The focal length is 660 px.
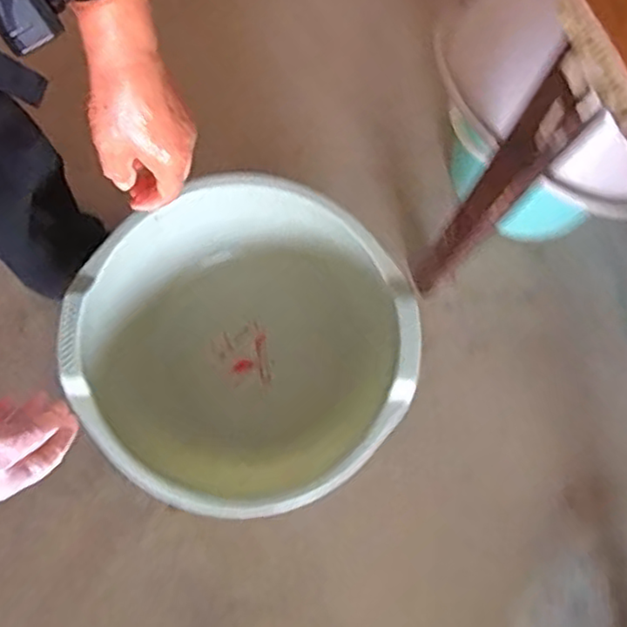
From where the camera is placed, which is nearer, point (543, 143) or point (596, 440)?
point (543, 143)

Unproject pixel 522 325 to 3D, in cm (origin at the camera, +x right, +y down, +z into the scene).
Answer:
(33.2, 1.9, 104.3)

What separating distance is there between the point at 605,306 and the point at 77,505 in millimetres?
862

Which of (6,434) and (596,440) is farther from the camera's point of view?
(596,440)

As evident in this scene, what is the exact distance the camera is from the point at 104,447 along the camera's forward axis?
0.789m

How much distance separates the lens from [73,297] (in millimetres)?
801

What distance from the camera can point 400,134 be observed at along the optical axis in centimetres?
115.2

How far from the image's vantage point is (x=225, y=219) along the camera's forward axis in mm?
872

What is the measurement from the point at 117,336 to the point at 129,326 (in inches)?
0.89

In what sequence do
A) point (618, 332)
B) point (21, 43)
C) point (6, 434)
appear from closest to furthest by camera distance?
1. point (21, 43)
2. point (6, 434)
3. point (618, 332)

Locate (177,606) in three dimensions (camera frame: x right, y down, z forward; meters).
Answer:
(-0.190, 0.409, 0.918)

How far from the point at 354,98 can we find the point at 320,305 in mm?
440

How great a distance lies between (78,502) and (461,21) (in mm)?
852

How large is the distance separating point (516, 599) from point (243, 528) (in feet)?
1.291

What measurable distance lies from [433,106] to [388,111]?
0.080m

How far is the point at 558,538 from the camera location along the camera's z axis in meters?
0.948

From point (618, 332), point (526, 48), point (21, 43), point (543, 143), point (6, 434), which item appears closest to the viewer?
point (21, 43)

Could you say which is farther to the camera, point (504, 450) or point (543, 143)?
point (504, 450)

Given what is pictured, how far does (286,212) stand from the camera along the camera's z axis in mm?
860

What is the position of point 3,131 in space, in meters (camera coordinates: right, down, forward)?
(-0.346, -0.203, 0.735)

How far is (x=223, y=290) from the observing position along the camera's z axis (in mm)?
999

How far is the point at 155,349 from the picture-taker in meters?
0.969

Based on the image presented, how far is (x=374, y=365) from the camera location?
96.3 centimetres
